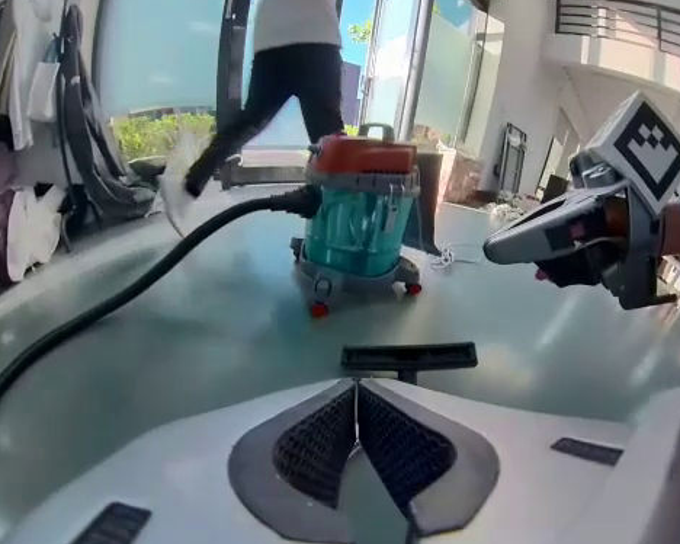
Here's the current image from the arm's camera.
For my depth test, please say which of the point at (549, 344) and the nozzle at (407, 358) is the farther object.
point at (549, 344)
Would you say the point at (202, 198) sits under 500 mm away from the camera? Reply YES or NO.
NO
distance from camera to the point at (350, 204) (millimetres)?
480
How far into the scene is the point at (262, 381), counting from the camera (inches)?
15.9
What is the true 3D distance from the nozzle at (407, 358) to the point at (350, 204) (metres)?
0.346
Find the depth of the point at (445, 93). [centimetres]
184.4
